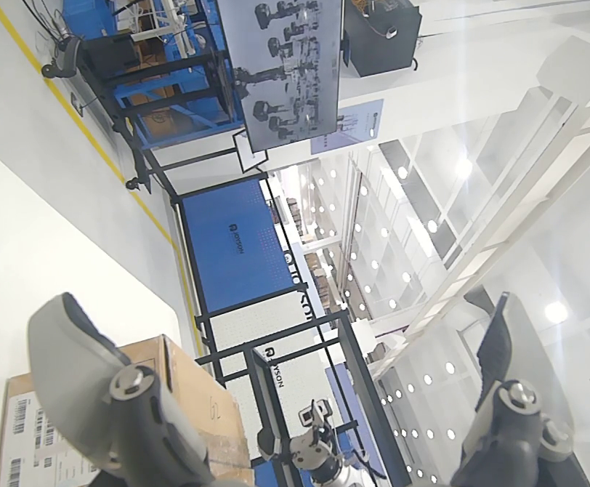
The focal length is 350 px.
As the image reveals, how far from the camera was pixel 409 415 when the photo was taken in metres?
7.200

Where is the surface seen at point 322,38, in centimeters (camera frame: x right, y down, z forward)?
(19.7, -145.3, 259.8)

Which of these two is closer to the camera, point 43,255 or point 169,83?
point 43,255

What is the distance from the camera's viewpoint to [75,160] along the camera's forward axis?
2.208m

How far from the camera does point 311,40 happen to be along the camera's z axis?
102.16 inches

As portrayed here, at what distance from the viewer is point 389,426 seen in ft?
3.176

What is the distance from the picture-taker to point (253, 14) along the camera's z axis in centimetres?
234.8

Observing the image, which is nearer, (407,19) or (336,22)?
(336,22)

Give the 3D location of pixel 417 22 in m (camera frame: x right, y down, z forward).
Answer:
(1.219, -2.209, 3.530)

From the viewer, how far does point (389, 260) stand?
802.1 cm

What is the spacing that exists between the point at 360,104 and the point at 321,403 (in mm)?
3722

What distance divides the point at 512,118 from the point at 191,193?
18.676 feet

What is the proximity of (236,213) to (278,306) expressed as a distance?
1.207 metres

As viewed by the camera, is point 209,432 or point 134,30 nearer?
point 209,432

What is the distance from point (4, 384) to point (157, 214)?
10.730 feet

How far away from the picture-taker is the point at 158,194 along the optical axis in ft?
12.194

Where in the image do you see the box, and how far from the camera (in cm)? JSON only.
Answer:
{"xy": [27, 446], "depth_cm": 31.0}

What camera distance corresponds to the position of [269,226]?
12.979 ft
